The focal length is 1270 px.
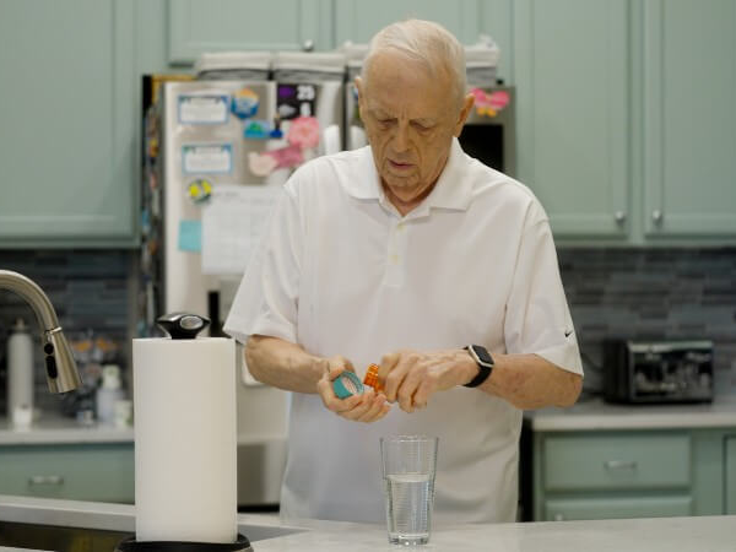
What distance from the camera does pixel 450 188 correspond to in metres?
2.01

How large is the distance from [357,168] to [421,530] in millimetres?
733

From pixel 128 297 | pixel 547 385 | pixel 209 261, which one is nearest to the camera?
pixel 547 385

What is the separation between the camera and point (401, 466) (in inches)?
58.1

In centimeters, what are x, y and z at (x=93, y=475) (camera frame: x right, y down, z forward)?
(-71, 52, 332)

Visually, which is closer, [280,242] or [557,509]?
[280,242]

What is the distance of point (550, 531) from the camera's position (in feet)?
5.24

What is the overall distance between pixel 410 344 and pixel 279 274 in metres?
0.24

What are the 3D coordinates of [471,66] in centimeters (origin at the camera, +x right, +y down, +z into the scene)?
(28, -56, 341)

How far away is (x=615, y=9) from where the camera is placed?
3711mm

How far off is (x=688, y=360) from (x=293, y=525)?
2.28 meters

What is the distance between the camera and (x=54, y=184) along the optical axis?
11.7 feet

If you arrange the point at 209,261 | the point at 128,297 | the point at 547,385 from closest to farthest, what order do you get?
1. the point at 547,385
2. the point at 209,261
3. the point at 128,297

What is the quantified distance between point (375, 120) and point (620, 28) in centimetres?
201

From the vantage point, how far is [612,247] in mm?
3929

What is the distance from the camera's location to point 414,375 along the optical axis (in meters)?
1.67

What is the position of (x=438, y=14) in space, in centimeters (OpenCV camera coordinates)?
(20, -76, 366)

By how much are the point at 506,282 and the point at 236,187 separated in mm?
1403

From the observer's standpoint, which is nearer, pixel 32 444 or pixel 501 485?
pixel 501 485

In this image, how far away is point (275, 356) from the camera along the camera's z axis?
76.0 inches

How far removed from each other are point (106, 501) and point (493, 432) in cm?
159

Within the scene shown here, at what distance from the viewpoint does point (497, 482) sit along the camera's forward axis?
2.00 meters

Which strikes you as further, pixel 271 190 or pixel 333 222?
pixel 271 190
